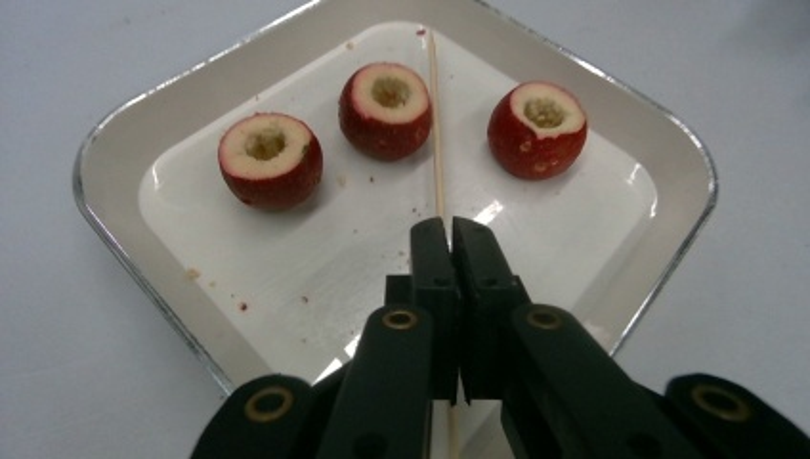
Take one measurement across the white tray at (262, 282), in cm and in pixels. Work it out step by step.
Real size ≈ 18.1 cm
Edges: (85, 214), (706, 152)
Size in the image = √((706 − 85)² + (214 − 152)²) = 624 px
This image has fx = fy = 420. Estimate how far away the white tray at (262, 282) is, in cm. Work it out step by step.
Depth = focal length × real size ÷ size in the image = 420 × 18.1 ÷ 624 = 12.2 cm
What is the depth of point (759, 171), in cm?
15.1
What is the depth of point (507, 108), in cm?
12.9
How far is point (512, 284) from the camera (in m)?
0.077
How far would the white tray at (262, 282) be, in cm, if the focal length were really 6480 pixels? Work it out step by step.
Depth = focal length × real size ÷ size in the image = 6480 × 18.1 ÷ 624 = 188.0 cm
